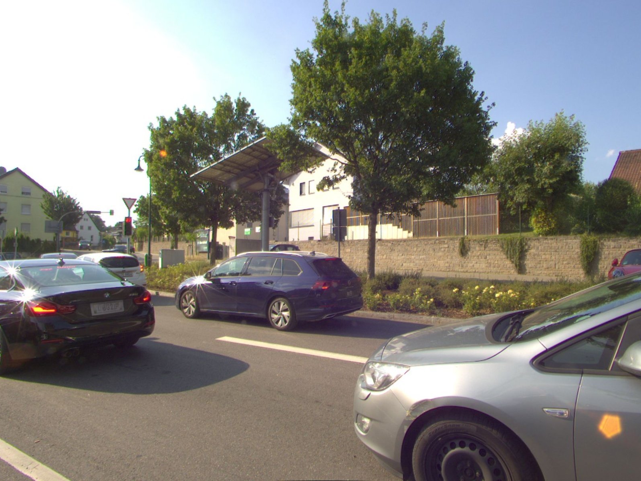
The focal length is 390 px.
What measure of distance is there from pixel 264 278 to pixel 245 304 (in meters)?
0.73

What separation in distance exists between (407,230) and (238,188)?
16951mm

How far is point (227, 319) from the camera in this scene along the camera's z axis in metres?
8.78

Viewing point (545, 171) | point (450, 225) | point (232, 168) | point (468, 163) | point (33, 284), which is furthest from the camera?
point (450, 225)

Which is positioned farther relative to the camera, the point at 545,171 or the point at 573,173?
the point at 573,173

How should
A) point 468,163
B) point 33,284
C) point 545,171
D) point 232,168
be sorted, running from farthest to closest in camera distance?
1. point 545,171
2. point 232,168
3. point 468,163
4. point 33,284

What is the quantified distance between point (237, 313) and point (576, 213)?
1949 centimetres

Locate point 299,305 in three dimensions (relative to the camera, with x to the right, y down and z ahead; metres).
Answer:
(-0.38, 1.13, 7.17)

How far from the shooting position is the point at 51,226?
4996 cm

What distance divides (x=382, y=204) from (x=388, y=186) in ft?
6.48

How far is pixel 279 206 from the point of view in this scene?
65.4ft

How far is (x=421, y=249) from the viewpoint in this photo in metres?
25.6

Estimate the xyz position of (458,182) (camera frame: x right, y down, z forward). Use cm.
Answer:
(374, -150, 1062)

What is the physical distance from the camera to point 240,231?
53.8 metres

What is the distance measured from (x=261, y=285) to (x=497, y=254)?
17980mm

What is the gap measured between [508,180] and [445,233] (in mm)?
6536

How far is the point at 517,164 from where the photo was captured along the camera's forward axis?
1976 centimetres

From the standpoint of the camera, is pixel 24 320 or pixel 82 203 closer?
pixel 24 320

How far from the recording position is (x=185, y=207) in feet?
56.0

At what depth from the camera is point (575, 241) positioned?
1900 cm

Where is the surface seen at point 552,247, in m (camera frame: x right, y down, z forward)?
(11.69, 0.34, 19.78)

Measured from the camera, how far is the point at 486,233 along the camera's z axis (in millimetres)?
24642

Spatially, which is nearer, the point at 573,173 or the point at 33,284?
the point at 33,284
